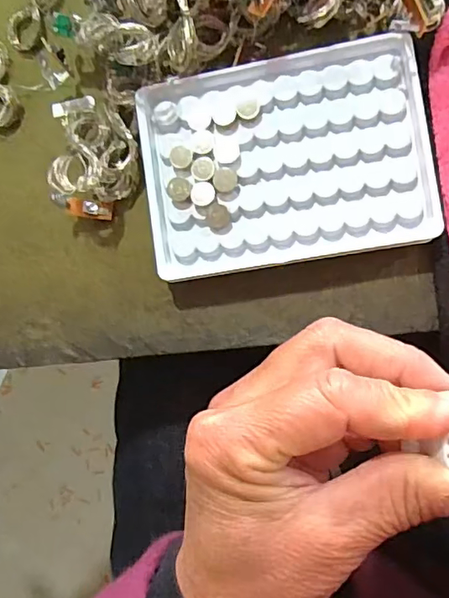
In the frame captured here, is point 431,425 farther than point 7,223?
No

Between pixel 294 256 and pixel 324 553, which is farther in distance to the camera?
pixel 294 256

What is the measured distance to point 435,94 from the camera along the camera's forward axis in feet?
0.803

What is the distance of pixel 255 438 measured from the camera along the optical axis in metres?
0.173

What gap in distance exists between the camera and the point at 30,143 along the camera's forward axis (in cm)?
29.0

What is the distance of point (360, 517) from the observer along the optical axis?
176 millimetres

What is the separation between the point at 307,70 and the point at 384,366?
0.468 ft

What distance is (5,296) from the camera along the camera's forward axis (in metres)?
0.286

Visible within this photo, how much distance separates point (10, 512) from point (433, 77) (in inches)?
44.08

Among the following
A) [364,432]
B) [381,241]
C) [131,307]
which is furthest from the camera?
[131,307]

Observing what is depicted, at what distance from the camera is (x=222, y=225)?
25.0 centimetres

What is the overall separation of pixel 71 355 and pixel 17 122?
12.7 cm

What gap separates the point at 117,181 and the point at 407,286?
15.0cm

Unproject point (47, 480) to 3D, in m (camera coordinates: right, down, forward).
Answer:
(-0.352, 0.361, 1.087)

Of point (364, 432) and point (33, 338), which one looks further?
point (33, 338)

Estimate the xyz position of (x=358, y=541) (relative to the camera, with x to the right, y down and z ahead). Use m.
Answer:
(0.044, 0.079, 0.174)

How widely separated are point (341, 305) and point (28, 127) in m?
0.188

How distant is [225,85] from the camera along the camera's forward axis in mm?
252

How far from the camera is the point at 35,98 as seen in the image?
289 mm

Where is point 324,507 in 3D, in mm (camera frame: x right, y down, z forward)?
(33, 69, 177)

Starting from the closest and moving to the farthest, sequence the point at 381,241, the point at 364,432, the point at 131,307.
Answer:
the point at 364,432
the point at 381,241
the point at 131,307

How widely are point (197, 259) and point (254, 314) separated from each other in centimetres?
3.8

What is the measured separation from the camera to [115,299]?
0.275 meters
